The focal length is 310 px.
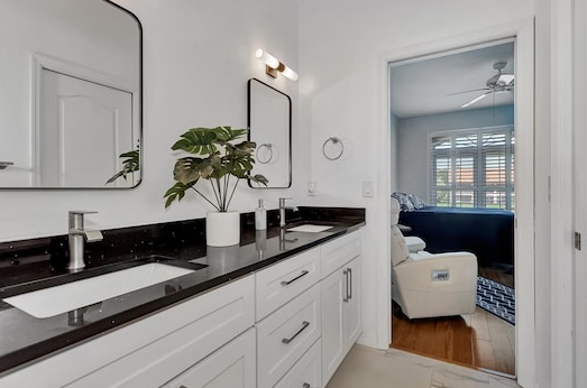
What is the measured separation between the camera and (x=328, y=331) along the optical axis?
165cm

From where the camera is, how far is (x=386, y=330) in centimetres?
217

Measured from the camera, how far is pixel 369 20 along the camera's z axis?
221 cm

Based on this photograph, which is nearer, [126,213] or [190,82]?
[126,213]

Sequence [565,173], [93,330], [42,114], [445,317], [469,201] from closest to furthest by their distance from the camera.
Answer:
[93,330] → [42,114] → [565,173] → [445,317] → [469,201]

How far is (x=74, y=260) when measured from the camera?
1038 millimetres

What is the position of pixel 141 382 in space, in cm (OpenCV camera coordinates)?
(-35, 43, 72)

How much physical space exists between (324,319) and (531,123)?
5.18 ft

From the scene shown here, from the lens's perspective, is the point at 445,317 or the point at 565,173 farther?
the point at 445,317

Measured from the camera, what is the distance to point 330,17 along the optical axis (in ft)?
7.81

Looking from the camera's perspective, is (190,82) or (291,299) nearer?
(291,299)

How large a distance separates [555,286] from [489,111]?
203 inches

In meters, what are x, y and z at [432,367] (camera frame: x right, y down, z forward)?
(0.87, 1.08, 1.92)

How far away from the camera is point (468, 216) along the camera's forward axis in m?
4.03

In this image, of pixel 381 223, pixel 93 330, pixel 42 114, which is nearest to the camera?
pixel 93 330

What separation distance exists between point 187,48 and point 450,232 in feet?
12.9

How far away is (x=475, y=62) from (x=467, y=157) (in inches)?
105

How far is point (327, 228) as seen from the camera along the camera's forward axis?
204 centimetres

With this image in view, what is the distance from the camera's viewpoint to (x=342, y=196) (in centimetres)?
233

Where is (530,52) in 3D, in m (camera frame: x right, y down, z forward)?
(1.33, -0.80, 1.69)

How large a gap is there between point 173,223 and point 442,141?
229 inches

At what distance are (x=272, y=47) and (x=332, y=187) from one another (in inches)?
44.0

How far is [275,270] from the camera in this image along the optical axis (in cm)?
121
